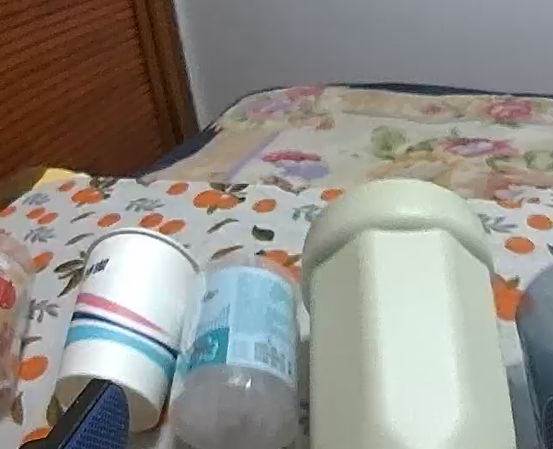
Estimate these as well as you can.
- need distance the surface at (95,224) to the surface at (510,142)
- about 0.897 metres
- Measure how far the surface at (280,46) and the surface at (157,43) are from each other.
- about 1.004 metres
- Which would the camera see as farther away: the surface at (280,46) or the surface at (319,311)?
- the surface at (280,46)
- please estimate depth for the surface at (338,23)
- about 2.060 metres
